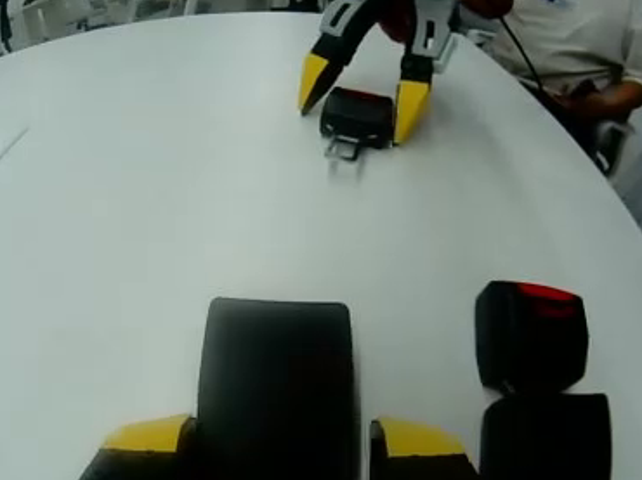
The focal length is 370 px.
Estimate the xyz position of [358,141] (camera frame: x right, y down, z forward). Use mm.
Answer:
(27, -70, 254)

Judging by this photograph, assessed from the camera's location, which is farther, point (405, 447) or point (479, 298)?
point (479, 298)

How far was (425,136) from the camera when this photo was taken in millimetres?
295

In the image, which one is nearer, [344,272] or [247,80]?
[344,272]

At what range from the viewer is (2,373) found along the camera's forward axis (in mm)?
120

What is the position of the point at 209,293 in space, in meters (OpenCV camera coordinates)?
(-0.054, 0.026, 0.170)

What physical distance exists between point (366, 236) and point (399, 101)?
0.111m

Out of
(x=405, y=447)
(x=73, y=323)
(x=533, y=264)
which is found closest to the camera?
(x=405, y=447)

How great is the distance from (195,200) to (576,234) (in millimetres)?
273

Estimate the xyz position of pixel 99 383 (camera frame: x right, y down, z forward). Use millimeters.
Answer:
(-95, 63, 130)

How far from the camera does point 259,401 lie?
0.098 meters

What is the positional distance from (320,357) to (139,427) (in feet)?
0.194

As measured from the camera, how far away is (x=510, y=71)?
85.1 cm

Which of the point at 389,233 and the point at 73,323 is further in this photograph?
the point at 389,233

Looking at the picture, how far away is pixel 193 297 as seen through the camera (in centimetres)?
16.7

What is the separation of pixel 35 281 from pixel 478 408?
0.237m

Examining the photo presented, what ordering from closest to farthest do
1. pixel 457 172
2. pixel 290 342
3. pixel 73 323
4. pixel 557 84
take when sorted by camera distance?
pixel 290 342, pixel 73 323, pixel 457 172, pixel 557 84

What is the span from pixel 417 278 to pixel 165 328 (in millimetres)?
128

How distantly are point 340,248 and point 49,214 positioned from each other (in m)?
0.193

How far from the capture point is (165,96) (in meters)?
0.321

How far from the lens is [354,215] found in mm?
218

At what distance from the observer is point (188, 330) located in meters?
0.155

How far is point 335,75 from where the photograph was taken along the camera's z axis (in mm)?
291
